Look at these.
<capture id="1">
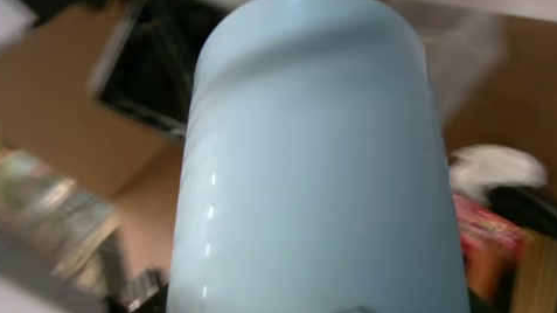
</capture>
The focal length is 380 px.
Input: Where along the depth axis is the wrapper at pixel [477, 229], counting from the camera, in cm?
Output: About 41.3 centimeters
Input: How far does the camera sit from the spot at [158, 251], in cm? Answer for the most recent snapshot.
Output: About 75.3 centimeters
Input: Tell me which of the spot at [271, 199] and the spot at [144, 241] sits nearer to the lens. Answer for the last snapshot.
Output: The spot at [271, 199]
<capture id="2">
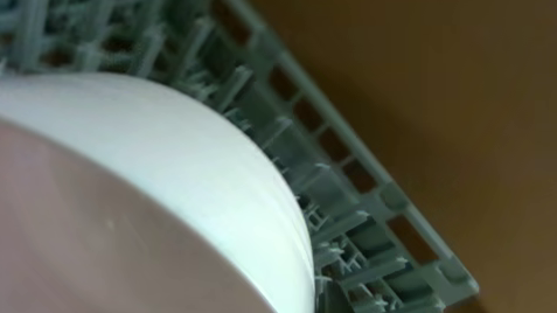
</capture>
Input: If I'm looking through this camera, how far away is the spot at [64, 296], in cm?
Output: About 13.1 centimeters
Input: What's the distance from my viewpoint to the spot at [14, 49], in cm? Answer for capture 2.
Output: About 29.5 centimeters
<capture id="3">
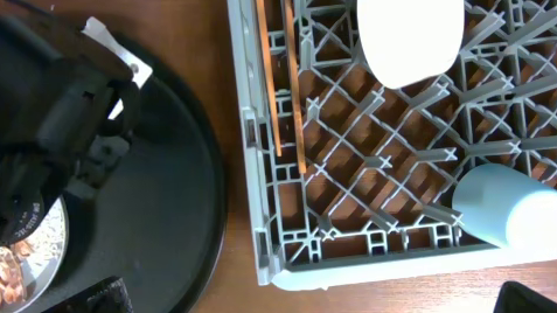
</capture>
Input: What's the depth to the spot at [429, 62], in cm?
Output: About 30.8 centimeters
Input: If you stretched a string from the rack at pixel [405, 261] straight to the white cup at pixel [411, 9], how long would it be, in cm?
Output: About 23.3 centimeters
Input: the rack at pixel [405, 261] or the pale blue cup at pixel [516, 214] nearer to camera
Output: The pale blue cup
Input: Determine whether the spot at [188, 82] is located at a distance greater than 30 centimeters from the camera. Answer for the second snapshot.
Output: Yep
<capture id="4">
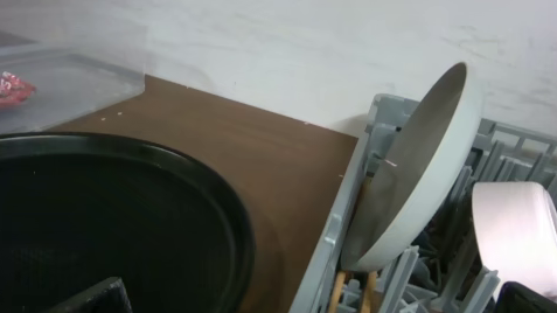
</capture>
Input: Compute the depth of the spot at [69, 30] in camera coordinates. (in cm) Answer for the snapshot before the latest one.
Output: About 23.6 centimeters
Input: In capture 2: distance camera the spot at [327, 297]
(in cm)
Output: About 7.9 centimeters
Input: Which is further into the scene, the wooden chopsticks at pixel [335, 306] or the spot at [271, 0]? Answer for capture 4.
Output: The spot at [271, 0]
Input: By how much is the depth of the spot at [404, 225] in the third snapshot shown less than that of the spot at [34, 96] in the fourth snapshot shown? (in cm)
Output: 17.1 centimeters
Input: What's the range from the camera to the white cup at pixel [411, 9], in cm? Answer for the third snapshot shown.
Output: About 29.2 centimeters
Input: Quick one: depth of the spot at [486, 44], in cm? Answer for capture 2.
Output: About 37.8 centimeters
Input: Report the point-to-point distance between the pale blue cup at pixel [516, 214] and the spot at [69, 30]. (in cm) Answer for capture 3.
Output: About 33.8 centimeters
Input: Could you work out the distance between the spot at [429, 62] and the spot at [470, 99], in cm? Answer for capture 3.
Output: About 8.6 centimeters
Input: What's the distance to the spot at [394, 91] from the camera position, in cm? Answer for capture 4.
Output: About 58.9 centimeters
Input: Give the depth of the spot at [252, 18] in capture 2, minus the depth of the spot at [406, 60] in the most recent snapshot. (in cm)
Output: -18.9 centimeters
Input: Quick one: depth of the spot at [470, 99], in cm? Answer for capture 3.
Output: About 36.2 centimeters
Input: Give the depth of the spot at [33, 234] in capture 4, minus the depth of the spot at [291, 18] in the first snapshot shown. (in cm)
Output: 25.7 centimeters
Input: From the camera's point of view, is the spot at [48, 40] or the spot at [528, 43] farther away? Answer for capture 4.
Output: The spot at [48, 40]
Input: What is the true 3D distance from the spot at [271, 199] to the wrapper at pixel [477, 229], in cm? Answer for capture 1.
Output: About 41.7 centimeters
